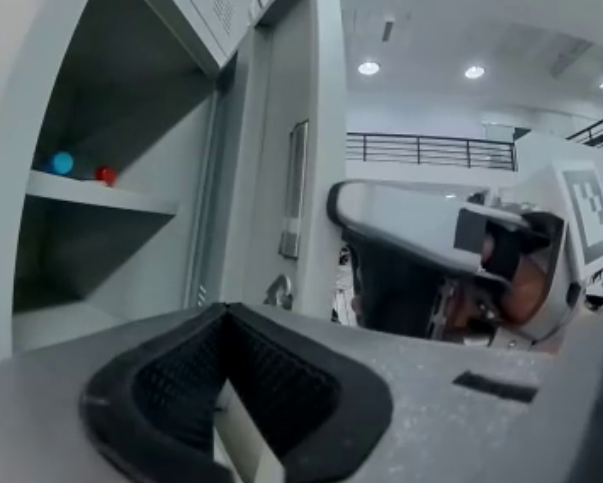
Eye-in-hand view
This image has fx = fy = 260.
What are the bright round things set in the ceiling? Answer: Ceiling lights
What margin of depth does the red ball at (104,176) have over the blue ball at (63,164)? Reply in plain English. Answer: 8.2 cm behind.
what is distance between the red ball at (104,176) and point (45,340)
Reply in plain English. Answer: Just about 27.1 cm.
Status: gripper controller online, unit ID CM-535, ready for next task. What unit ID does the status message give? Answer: The unit ID given is CM-535.
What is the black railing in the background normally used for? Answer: It is normally used to keep people from falling off a raised edge.
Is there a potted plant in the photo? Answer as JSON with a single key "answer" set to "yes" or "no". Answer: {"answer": "no"}
